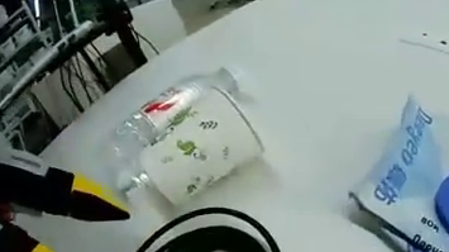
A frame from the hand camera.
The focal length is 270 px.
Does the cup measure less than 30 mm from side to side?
No
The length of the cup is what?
81 mm
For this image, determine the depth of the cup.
182 mm
